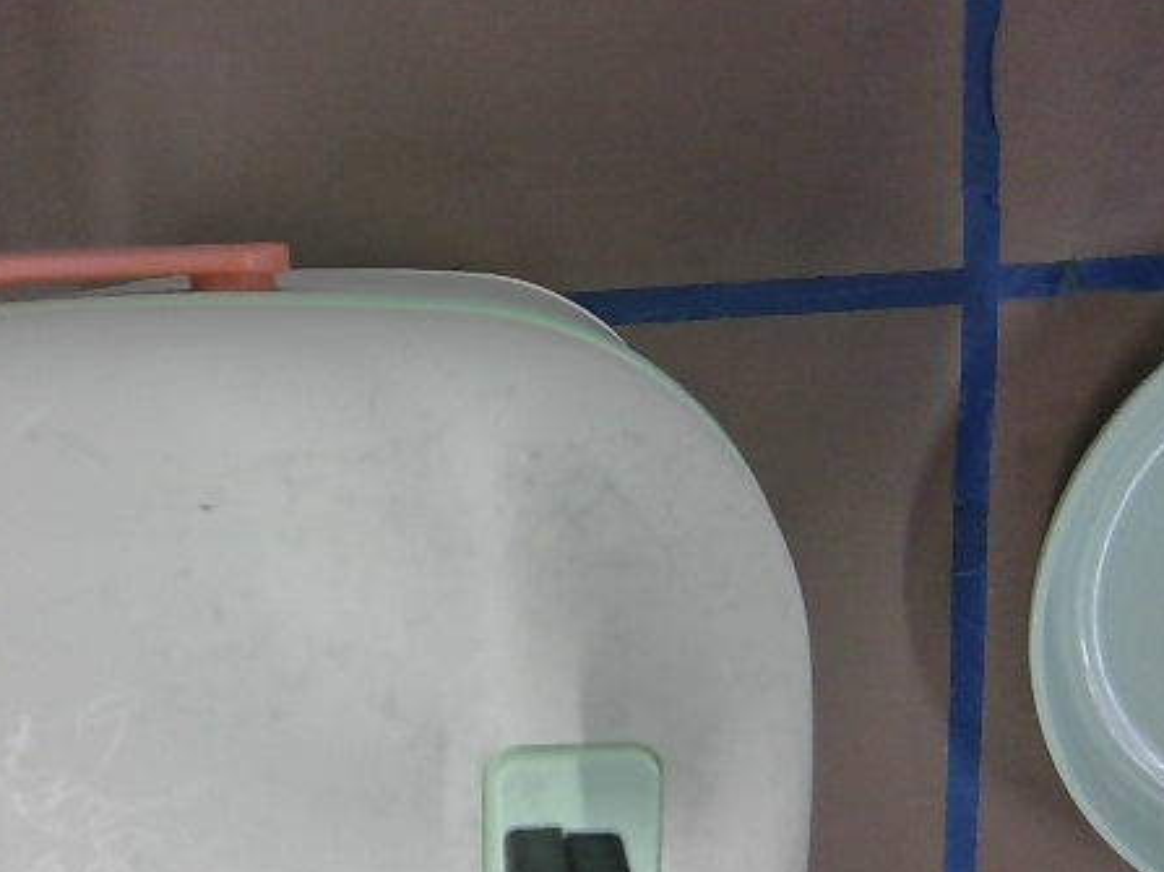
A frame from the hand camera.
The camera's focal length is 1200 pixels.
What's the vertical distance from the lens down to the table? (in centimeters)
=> 34
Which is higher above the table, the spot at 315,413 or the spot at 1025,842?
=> spot at 315,413
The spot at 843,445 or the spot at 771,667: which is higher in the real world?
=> spot at 771,667
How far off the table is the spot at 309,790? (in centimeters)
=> 19
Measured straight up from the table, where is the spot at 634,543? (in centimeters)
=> 18
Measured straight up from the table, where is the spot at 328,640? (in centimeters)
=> 19
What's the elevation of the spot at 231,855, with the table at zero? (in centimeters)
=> 19
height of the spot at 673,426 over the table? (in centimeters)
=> 17
